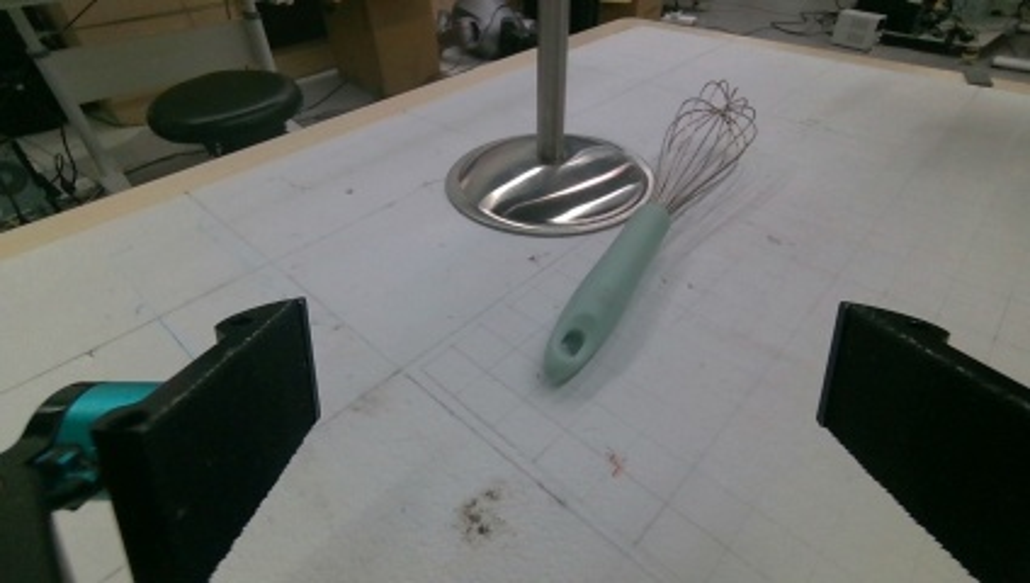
How wide does the hand have to open to take the mint-green handle at (x=608, y=292)?
Answer:
Edge to edge, the mint-green handle at (x=608, y=292) spans 0.9 inches.
what is distance of the mint-green handle at (x=608, y=292) to the camera
Answer:
In camera coordinates, the mint-green handle at (x=608, y=292) has a depth of 10.0 inches.
